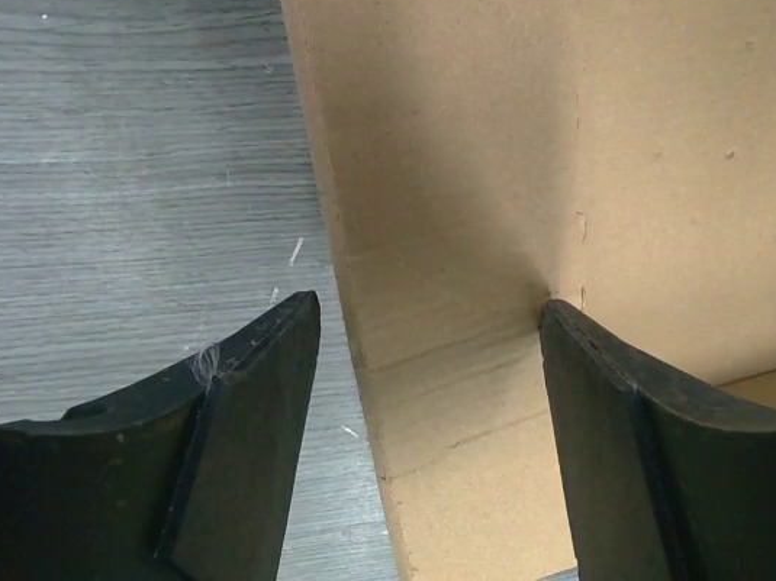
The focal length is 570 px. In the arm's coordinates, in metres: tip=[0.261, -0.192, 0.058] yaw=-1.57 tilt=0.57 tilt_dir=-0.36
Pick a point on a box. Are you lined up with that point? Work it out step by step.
Box: at (604, 99)
Going straight down, the gripper lands at: (424, 300)
Error right in the image ≈ 0.067 m
Error up in the image ≈ 0.047 m
Image right, in the arm's axes = (cos(yaw), sin(yaw)) = (cos(-1.57), sin(-1.57)) = (0.001, -1.000)
Image up, in the arm's axes = (-sin(yaw), cos(yaw)) = (1.000, 0.001)
Move = error right × image right + error up × image up = 0.067 × (0.001, -1.000) + 0.047 × (1.000, 0.001) = (0.047, -0.067) m
New position = tip + move = (0.261, -0.192) + (0.047, -0.067) = (0.308, -0.259) m
Length of the move = √(0.047² + (-0.067)²) = 0.082 m
Lined up (within 0.02 m)? 0.082 ≥ 0.02, so no
